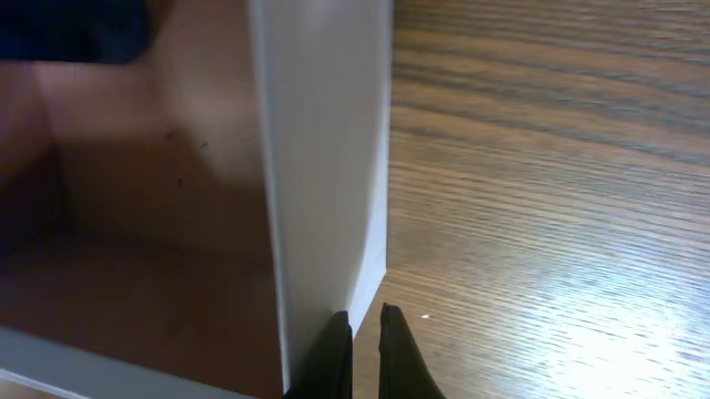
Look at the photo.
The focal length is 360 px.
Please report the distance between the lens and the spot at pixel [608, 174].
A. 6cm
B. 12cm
B
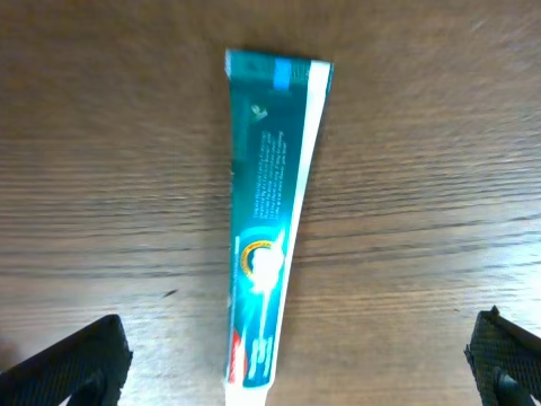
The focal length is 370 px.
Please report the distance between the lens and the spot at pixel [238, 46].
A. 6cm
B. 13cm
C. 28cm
B
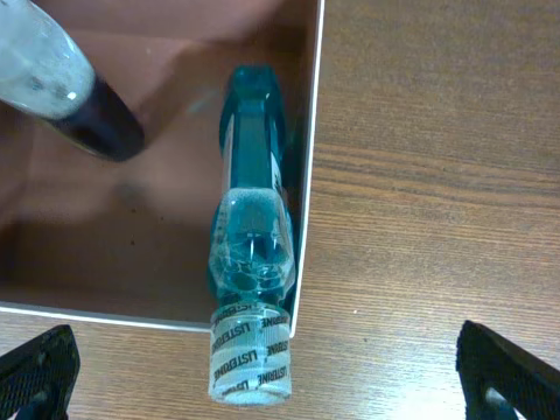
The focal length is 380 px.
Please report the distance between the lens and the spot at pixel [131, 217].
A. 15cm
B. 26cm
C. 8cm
B
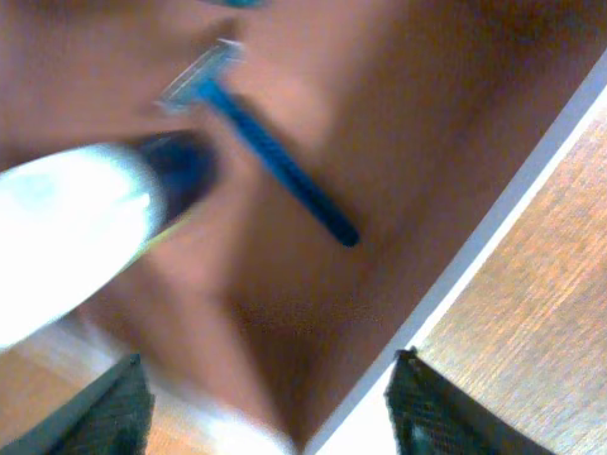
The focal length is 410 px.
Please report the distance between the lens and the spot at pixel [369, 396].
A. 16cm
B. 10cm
A
